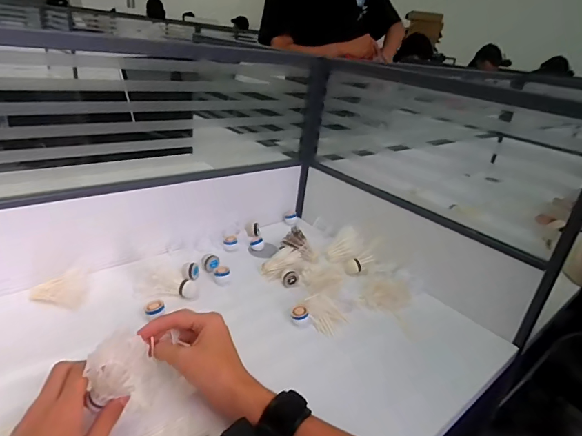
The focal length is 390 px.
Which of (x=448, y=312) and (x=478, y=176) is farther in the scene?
(x=448, y=312)

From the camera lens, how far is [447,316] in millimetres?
634

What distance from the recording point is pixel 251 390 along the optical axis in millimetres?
398

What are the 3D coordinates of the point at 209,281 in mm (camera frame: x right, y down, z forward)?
(-133, 104, 646)

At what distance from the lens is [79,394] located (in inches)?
13.62

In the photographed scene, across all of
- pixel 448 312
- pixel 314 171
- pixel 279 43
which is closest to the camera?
pixel 448 312

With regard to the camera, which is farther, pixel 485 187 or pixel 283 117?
pixel 283 117

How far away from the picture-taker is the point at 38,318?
20.54 inches

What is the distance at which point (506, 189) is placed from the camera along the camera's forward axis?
54.4 centimetres

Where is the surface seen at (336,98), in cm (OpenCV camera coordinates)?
(9.4, -24.5, 81.3)

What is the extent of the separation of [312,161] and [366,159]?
151 mm

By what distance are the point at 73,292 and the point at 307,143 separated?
1.701 ft

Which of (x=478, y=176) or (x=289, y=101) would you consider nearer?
(x=478, y=176)

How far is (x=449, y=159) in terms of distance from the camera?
0.59 m

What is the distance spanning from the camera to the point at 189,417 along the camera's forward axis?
16.40 inches

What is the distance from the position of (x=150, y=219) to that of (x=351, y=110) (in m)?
0.43

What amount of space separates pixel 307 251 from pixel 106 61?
625 millimetres

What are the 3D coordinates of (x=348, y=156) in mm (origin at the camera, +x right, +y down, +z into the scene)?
(112, -121, 771)

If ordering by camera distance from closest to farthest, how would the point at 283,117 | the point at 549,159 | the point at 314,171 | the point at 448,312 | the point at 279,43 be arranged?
the point at 549,159 → the point at 448,312 → the point at 314,171 → the point at 283,117 → the point at 279,43

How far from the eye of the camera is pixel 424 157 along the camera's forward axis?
624mm

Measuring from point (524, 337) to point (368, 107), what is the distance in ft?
1.49

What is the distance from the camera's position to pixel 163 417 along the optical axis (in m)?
0.42

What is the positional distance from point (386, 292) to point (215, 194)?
36.9 centimetres
